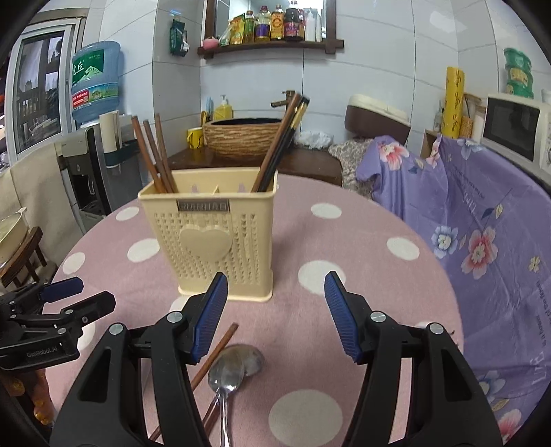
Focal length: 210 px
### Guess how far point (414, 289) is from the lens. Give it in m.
0.263 metres.

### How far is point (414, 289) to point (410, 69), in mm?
1093 millimetres.

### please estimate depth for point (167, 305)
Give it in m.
0.243 metres.

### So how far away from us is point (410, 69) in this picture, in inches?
27.7 inches.

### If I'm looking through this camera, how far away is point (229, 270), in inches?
9.2 inches.

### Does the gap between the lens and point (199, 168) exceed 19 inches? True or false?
True.

